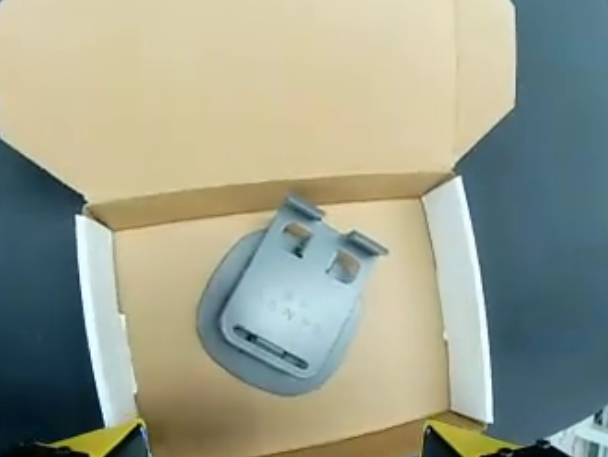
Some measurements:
Question: how far away is the surface at (573, 58) from the camera in this shot
Report lengths in mm. Format: JSON
Answer: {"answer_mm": 313}

Question: how about the surface at (182, 396), is it farther than 350 millimetres from the camera
Format: JSON
Answer: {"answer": false}

Question: So which is further, the surface at (366, 97) or the surface at (459, 382)? Format: JSON
Answer: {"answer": "surface at (459, 382)"}

Question: Need depth of the surface at (505, 43) from the camera. Report lengths in mm. Format: JSON
Answer: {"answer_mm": 175}

Question: How far does the camera sit from the surface at (272, 422)? Report lengths in mm. Format: JSON
Answer: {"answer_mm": 191}

Question: If I'm looking through this camera, how far away is the surface at (302, 350)? Report lengths in mm. Format: JSON
Answer: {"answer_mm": 181}

